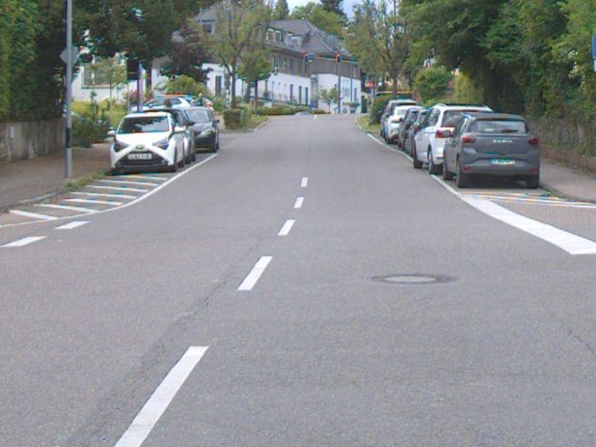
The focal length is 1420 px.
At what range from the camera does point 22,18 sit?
36181 millimetres

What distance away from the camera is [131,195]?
29.2m

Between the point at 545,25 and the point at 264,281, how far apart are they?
81.6ft

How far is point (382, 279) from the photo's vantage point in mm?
12691

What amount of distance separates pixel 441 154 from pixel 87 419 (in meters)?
27.5

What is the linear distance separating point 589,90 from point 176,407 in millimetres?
27936

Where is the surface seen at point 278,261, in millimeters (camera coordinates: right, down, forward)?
(-195, 363, 14622)

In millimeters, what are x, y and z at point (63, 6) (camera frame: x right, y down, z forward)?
(-6228, -5499, 38358)

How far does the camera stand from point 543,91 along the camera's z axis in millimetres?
41667

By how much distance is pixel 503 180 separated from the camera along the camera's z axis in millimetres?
32224

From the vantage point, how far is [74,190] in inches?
1229

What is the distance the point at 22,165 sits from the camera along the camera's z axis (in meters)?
39.3

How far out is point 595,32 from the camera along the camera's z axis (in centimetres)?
3070

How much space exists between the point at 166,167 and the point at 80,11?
571 centimetres

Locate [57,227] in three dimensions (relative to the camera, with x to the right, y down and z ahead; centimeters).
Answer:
(-351, 3, 2159)

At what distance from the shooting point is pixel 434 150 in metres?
34.5
